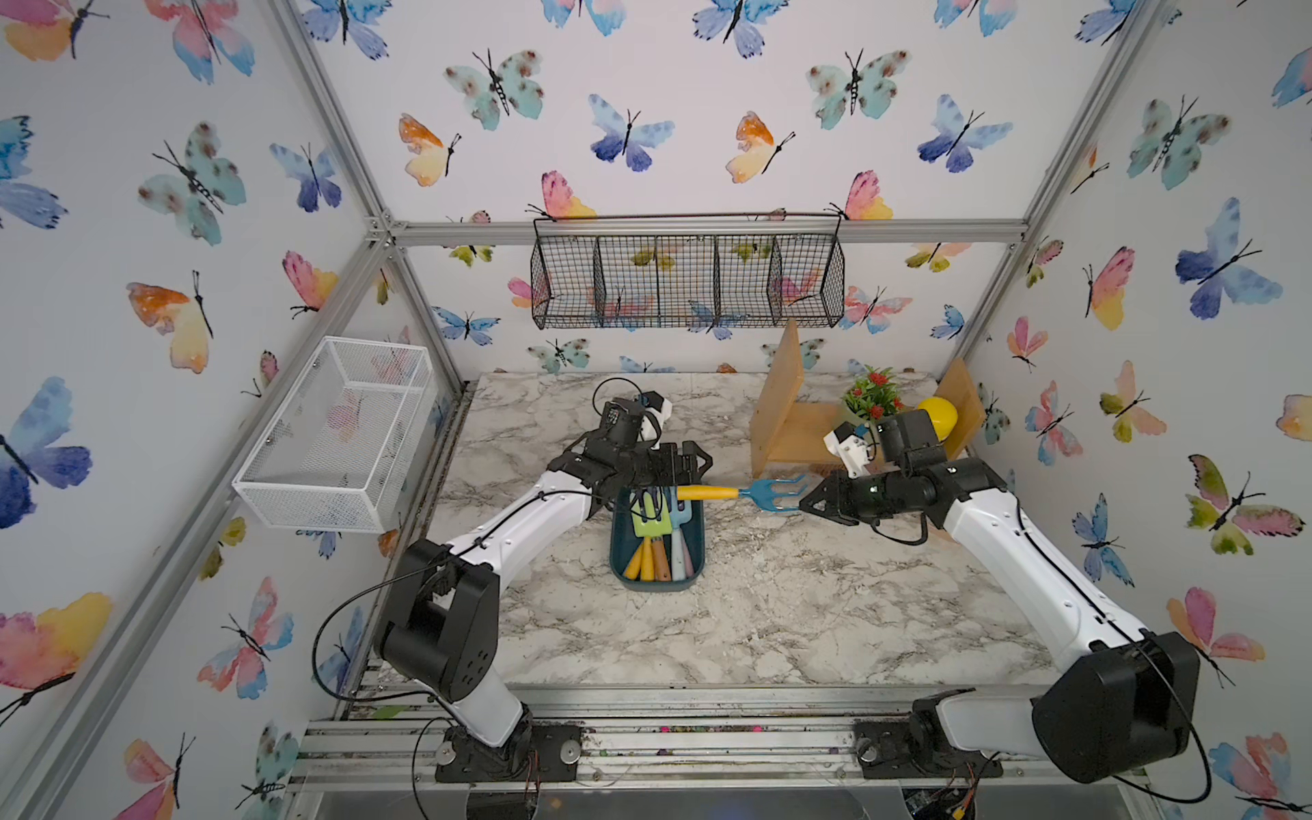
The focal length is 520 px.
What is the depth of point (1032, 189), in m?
0.91
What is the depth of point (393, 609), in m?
0.47
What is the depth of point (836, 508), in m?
0.69
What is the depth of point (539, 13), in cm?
72.3
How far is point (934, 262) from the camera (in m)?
1.03
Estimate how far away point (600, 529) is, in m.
0.98
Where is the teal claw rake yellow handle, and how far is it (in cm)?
(647, 549), 91.9 cm
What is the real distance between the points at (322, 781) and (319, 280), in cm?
74.9
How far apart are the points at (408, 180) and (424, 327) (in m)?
0.30
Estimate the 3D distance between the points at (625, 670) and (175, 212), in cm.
84.3
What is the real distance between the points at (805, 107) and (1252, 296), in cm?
62.7
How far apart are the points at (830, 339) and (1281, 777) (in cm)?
92.0
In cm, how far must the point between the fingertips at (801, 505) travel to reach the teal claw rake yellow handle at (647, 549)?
28.9
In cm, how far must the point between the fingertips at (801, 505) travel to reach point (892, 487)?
16.6
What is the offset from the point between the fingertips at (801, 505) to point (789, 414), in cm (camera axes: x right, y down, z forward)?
0.1, -14.4, 8.7
